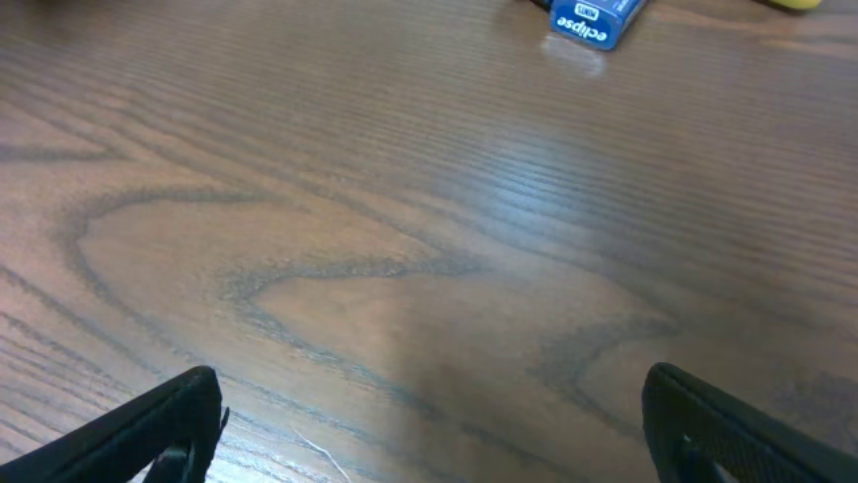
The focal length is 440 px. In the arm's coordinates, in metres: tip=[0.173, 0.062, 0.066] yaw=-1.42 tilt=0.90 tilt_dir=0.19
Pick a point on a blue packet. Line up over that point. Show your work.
Blue packet: at (591, 20)
Spot straight below the gripper: (434, 425)
Error right in the picture: about 0.086 m
Error up in the picture: about 0.199 m
Picture right, in the arm's axes = (cos(yaw), sin(yaw)) = (cos(-1.42), sin(-1.42)) = (0.150, -0.989)
Picture up, in the arm's axes = (-sin(yaw), cos(yaw)) = (0.989, 0.150)
Move = error right * picture right + error up * picture up = 0.086 * (0.150, -0.989) + 0.199 * (0.989, 0.150) = (0.210, -0.055) m
Target = tip + move = (0.173, 0.062) + (0.210, -0.055) = (0.383, 0.007) m
Distance to move = sqrt(0.210^2 + (-0.055)^2) = 0.217 m
Lined up already (within 0.02 m)? 0.217 >= 0.02, so no
